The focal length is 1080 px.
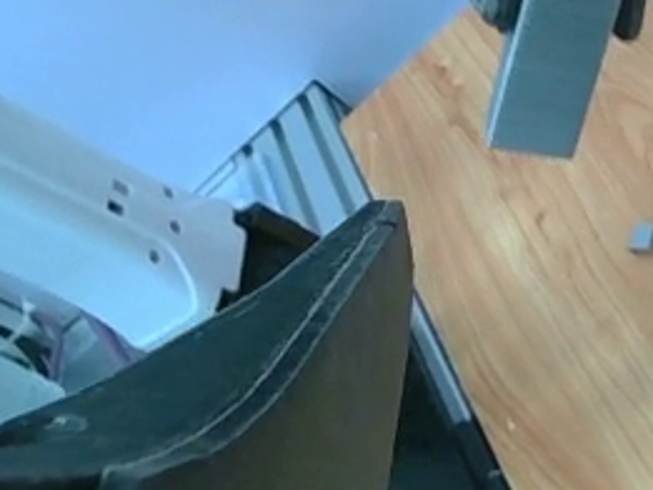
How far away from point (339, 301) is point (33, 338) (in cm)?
79.0

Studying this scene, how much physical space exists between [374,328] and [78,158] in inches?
14.73

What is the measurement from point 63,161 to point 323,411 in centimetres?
39.0

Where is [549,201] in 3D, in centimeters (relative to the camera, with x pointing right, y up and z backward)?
(12.9, 2.5, -61.3)

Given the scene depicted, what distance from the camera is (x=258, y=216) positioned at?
0.530m

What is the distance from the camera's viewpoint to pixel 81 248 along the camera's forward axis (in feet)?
1.567

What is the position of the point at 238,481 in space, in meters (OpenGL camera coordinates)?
(-0.005, -0.016, -0.078)

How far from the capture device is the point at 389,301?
136 millimetres

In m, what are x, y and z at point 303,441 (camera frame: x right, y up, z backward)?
(-0.001, -0.016, -0.095)

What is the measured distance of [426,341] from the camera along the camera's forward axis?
627 millimetres

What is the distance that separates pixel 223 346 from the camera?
0.099m

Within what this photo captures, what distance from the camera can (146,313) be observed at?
50.2 cm

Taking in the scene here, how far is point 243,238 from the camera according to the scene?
1.713ft

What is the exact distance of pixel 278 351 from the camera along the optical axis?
9.7 centimetres

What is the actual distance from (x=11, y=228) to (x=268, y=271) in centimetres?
11.5

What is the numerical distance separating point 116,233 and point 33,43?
0.346 meters

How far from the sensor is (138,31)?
2.598 ft
